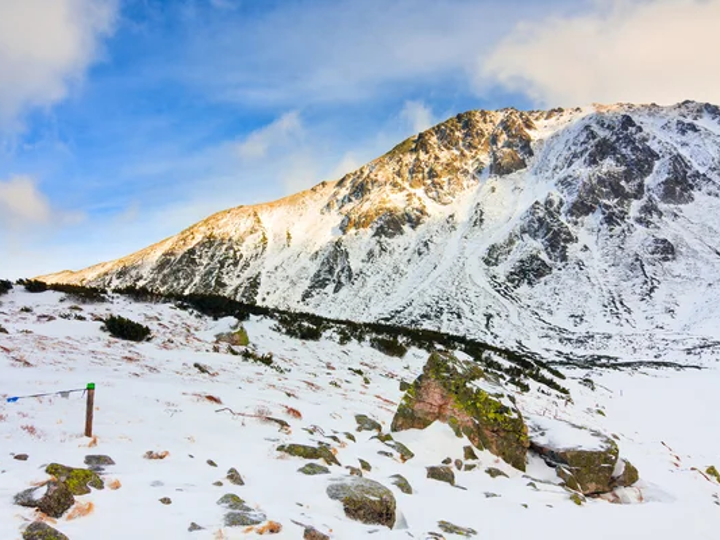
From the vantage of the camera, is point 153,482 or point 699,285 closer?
point 153,482

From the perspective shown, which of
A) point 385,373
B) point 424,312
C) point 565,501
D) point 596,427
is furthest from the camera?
point 424,312

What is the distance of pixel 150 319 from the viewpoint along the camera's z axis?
17.0 meters

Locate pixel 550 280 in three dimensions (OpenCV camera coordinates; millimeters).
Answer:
(27198, 1468, 64656)

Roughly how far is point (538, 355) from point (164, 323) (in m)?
35.6

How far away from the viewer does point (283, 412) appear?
332 inches

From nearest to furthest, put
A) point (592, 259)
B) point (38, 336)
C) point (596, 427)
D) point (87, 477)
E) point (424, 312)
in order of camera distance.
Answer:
point (87, 477) < point (38, 336) < point (596, 427) < point (424, 312) < point (592, 259)

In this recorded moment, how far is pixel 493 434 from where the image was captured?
8.69m

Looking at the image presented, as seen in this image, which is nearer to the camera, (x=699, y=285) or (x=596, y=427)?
(x=596, y=427)

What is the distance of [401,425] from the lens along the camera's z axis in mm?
8835

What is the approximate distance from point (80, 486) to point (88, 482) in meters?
0.12

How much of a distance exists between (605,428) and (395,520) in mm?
11477

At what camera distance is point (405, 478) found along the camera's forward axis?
674cm

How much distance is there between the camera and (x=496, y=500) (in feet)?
21.8

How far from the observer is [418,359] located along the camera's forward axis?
20160mm

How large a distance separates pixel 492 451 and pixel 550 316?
5365 centimetres

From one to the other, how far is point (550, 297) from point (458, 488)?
59715 mm

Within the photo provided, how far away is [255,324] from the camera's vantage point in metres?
18.6

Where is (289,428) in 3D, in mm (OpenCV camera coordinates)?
(-1178, 2665, 7641)

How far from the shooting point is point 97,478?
175 inches

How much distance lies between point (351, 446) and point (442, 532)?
8.69 ft

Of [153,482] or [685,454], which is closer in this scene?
[153,482]

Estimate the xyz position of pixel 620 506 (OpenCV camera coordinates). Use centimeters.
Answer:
(420, 382, 728)
